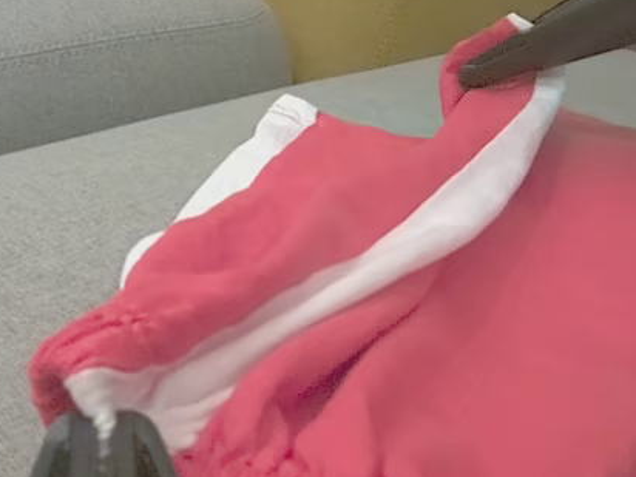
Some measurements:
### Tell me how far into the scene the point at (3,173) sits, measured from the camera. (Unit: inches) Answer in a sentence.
Relative to the camera, the point at (3,173) sits at a depth of 12.0 inches.

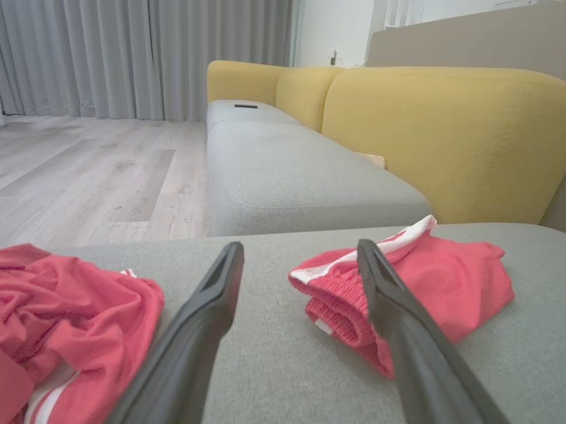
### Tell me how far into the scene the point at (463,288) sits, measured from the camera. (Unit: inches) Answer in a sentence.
Relative to the camera, the point at (463,288) sits at a depth of 10.9 inches.

